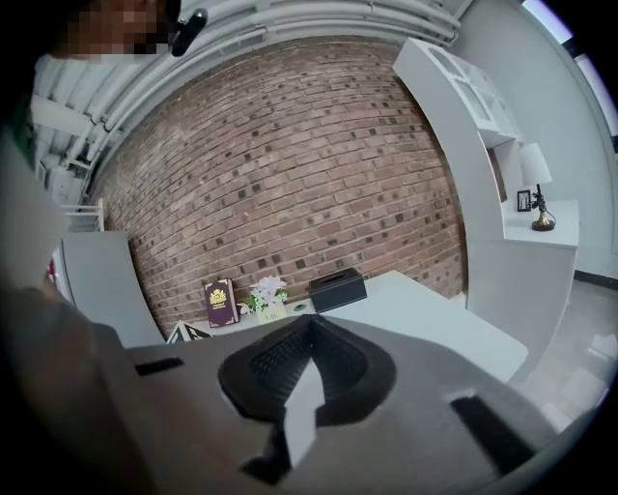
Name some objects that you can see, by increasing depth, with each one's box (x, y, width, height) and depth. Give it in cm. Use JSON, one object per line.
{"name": "black tissue box", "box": [309, 268, 58, 45], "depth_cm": 50.1}
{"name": "flower pot", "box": [256, 302, 31, 22], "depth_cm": 52.4}
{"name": "purple book", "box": [204, 278, 35, 50], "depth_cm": 59.8}

